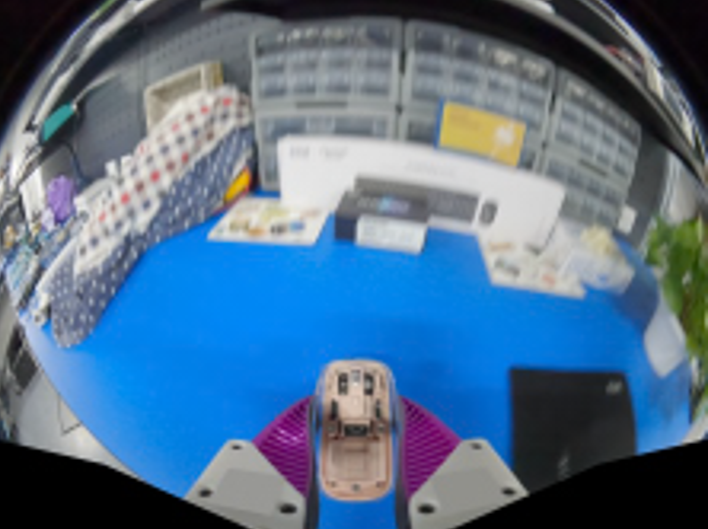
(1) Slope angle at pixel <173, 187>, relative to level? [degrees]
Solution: About 69 degrees.
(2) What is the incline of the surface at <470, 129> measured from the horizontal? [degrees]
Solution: About 89 degrees.
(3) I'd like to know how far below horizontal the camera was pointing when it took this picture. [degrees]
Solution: About 39 degrees.
